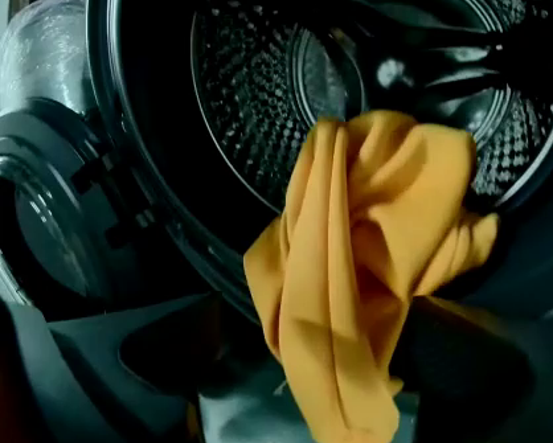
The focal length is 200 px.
> Where in the image can you see the perforated drum?
(290, 41)
